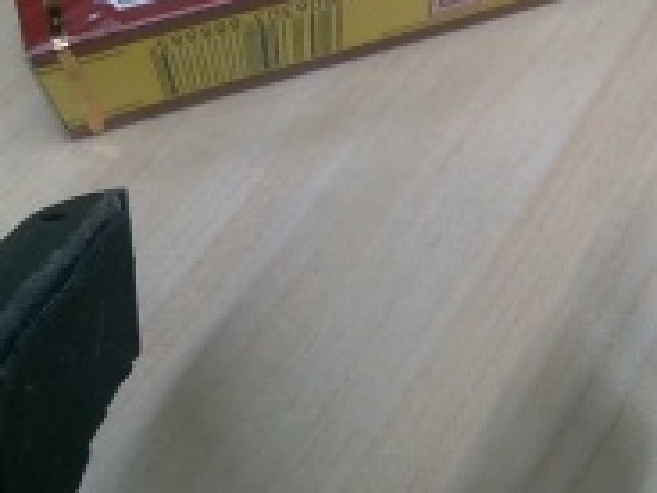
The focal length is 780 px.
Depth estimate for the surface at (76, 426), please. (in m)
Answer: I'd say 0.078 meters.
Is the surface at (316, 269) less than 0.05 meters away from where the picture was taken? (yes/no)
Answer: no
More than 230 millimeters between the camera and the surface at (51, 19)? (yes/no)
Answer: no
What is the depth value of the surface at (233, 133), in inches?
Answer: Somewhere near 5.4 inches.
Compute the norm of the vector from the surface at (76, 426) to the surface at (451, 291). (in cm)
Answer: ~6.6 centimeters
